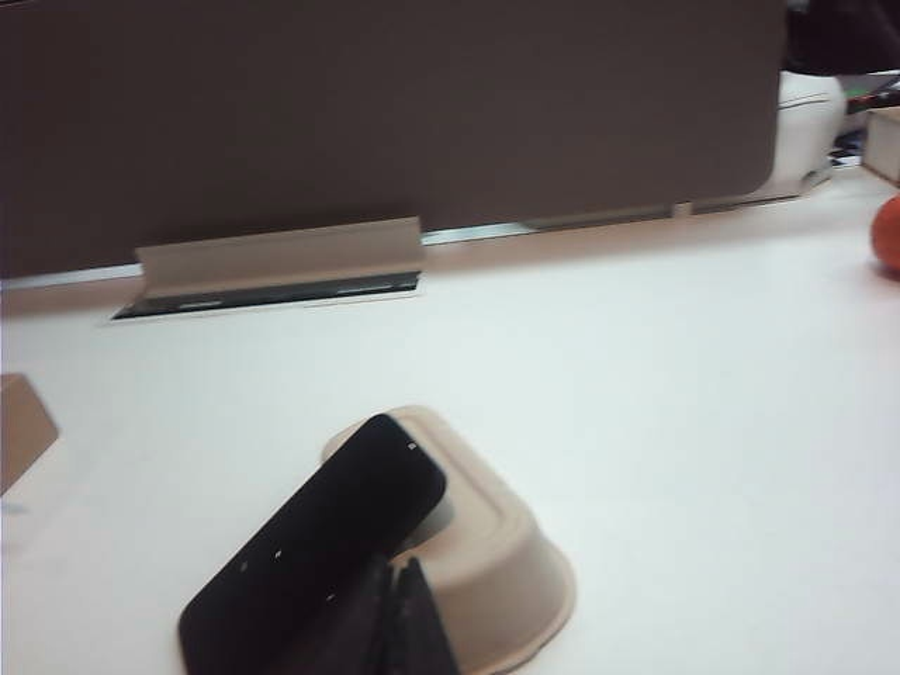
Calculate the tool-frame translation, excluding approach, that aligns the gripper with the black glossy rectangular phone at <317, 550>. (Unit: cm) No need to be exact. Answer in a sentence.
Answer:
The sideways and vertical offset from the gripper's axis to the black glossy rectangular phone at <317, 550> is 6 cm left and 17 cm down.
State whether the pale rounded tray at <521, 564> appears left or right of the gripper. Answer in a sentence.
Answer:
Compared with the jaws, the pale rounded tray at <521, 564> is off to the right.
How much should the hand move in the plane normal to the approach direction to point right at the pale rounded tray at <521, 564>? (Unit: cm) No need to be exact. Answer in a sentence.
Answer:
The sideways and vertical offset from the gripper's axis to the pale rounded tray at <521, 564> is 4 cm right and 18 cm down.
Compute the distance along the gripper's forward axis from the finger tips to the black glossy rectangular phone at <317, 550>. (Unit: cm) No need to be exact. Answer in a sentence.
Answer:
Along the tool axis, the black glossy rectangular phone at <317, 550> sits beyond the tool tip by 15 cm.
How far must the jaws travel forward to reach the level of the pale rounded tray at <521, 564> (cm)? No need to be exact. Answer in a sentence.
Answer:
In the pointing direction, the distance still to close between the jaws and the pale rounded tray at <521, 564> is 15 cm.
